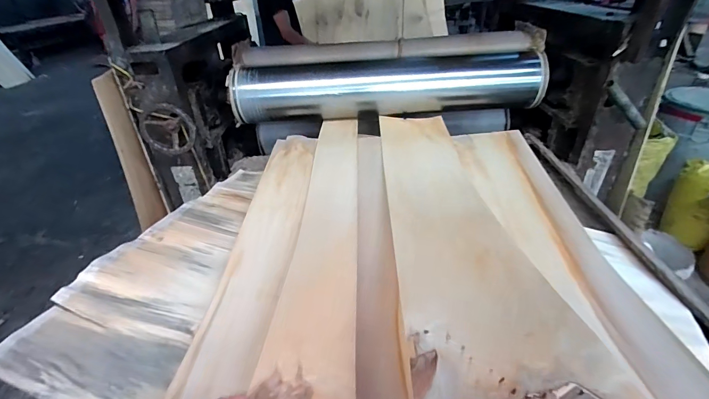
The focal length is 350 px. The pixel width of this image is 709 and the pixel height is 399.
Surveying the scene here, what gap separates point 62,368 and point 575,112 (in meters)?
1.506

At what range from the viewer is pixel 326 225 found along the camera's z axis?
2.788 feet

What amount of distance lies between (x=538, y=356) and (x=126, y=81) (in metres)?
1.185

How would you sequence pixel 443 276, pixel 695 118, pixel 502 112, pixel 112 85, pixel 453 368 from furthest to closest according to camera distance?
pixel 695 118
pixel 502 112
pixel 112 85
pixel 443 276
pixel 453 368

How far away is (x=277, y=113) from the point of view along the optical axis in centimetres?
125.7

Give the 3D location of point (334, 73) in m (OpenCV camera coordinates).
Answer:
(-0.075, -0.464, 1.270)

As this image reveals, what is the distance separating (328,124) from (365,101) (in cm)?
15.9

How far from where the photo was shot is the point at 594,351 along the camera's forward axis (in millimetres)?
390

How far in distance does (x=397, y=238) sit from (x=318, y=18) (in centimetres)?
230.6

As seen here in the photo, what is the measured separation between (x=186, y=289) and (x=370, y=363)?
0.441m

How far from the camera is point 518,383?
0.370 meters

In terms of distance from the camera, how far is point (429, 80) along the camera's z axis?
1.219m

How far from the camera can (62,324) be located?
675mm

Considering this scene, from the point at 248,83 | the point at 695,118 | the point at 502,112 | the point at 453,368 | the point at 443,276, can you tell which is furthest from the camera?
the point at 695,118

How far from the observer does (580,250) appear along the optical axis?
0.750 m

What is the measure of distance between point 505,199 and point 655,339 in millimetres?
417

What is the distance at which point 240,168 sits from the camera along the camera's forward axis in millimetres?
1238

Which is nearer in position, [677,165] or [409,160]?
[409,160]

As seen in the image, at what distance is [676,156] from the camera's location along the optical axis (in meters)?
1.726

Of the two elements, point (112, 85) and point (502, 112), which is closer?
point (112, 85)

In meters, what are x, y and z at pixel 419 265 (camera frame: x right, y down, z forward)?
(0.120, 0.123, 0.643)

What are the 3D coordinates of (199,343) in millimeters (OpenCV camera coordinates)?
(-276, 258, 617)

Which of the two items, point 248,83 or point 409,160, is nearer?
point 409,160
